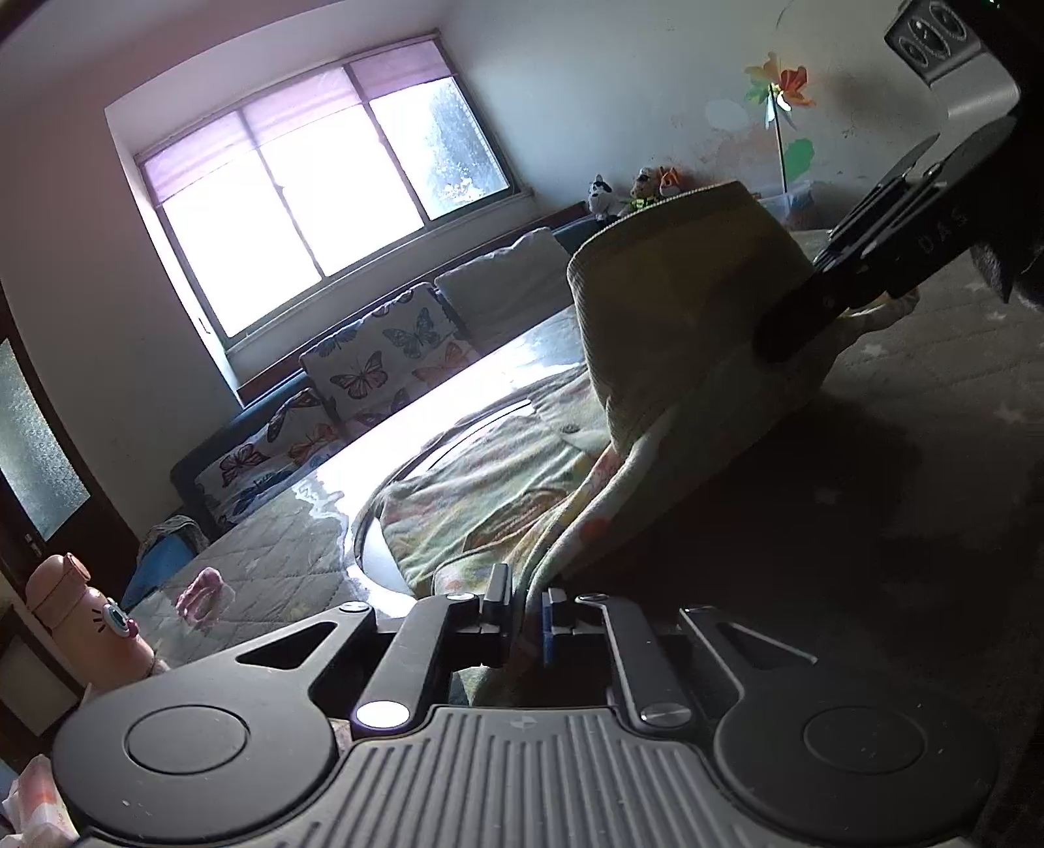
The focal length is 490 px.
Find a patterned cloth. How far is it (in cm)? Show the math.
Position in the image: (389, 357)
Edge pixels: (324, 399), (450, 317)
Size in the image = √((450 − 324)² + (399 − 317)²) = 150 px
Actual size ≈ 59.3 cm
Depth = focal length × actual size / size in the image = 490 × 59.3 / 150 = 193.7 cm
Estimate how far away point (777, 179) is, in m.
1.48
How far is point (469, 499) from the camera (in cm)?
36.1
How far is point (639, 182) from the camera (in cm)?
198.0
